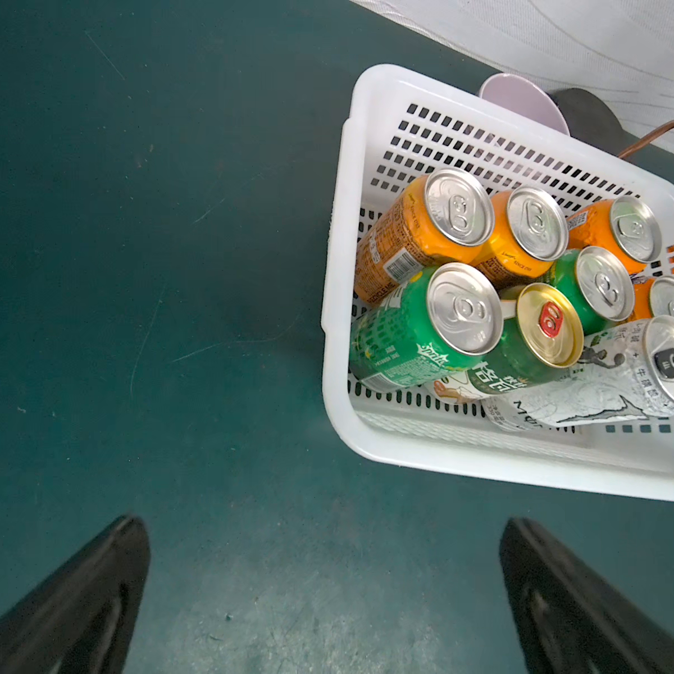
Q1. To get my fingers lined up with the basket at (520,460), which way and how far do I move sideways? Measure in inches.
A1. 4.6 right

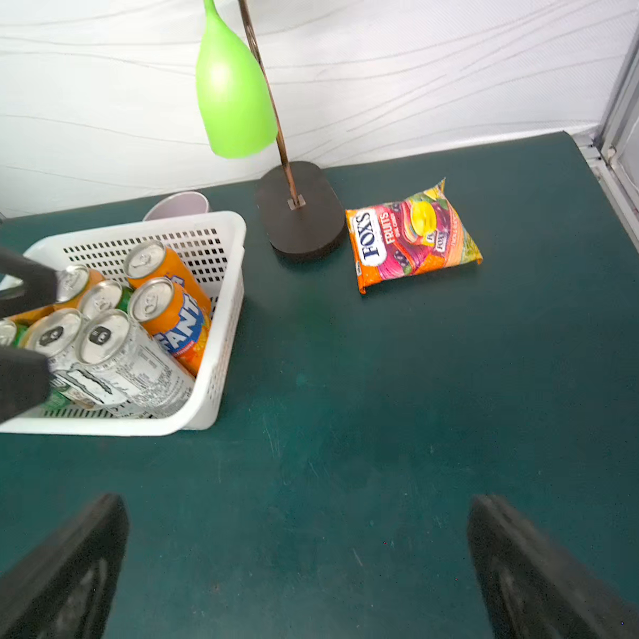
Q2. To get my fingers lined up with the basket at (230,310), which way and how far do I move sideways? Measure in inches.
A2. 2.5 left

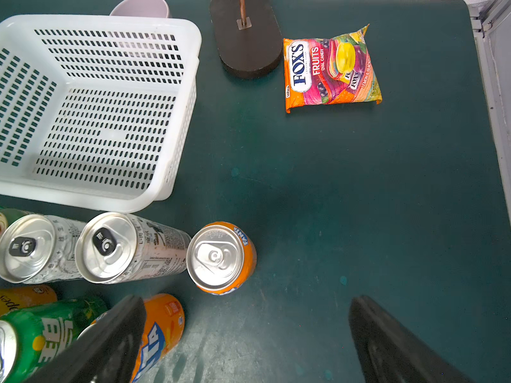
Q3. To get my fingers lined up with the white perforated basket at (62,196), which way and how far do I move sideways? Measure in inches.
A3. 8.3 left

